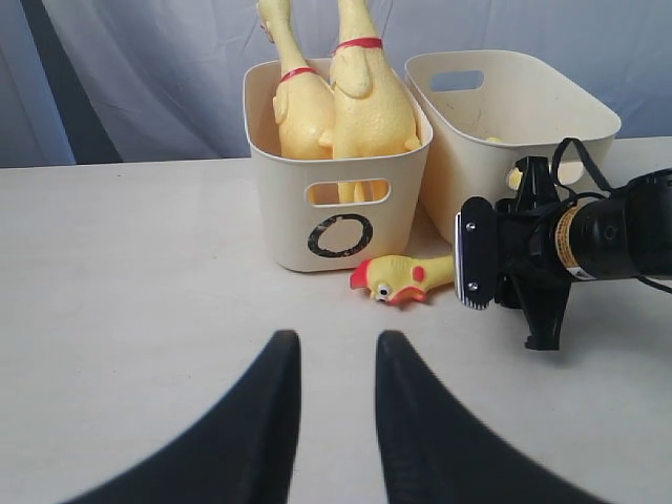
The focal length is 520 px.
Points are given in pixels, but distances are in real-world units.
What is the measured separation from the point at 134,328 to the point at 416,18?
23.48 inches

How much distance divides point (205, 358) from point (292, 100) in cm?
29.0

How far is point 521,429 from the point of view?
40.9 centimetres

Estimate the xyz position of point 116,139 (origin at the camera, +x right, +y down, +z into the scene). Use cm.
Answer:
(-42.1, -17.2, 100.1)

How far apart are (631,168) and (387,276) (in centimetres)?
44.7

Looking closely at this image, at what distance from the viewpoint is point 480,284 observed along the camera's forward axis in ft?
1.190

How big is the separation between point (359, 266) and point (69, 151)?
2.665 feet

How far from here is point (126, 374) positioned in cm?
44.2

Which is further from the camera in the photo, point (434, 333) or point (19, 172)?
point (19, 172)

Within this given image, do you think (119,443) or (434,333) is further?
(434,333)

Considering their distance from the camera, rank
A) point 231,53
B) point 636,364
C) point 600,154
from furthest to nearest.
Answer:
1. point 231,53
2. point 600,154
3. point 636,364

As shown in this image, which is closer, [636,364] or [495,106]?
[636,364]

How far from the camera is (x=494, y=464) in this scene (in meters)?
0.068

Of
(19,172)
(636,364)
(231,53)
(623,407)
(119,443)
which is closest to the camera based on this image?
(119,443)

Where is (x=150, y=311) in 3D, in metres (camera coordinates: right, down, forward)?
(-0.177, 0.080, 0.499)

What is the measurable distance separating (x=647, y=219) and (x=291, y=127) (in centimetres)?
37.0

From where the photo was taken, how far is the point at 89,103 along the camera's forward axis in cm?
95.1

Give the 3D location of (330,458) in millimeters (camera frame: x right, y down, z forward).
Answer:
(-3, 171, 388)

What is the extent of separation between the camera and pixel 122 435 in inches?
15.72

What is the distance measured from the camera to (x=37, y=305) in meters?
0.503

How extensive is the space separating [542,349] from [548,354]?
7.9 cm

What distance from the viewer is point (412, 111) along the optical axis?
1.709 ft

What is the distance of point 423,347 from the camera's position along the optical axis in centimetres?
47.1
